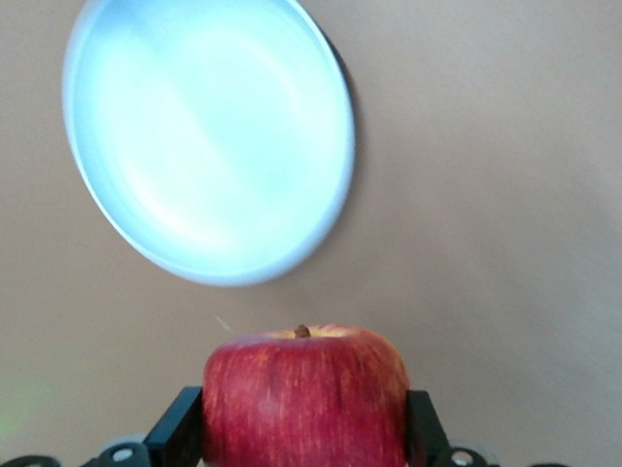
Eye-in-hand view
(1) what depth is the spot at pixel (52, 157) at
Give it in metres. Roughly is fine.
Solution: approximately 0.37 metres
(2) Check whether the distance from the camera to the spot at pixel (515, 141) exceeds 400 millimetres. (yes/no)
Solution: no
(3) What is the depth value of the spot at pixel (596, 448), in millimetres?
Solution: approximately 298 millimetres
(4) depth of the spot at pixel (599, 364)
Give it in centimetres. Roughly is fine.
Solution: approximately 28 centimetres
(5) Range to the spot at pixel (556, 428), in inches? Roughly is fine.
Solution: approximately 12 inches
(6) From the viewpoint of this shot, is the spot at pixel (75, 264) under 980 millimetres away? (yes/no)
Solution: yes
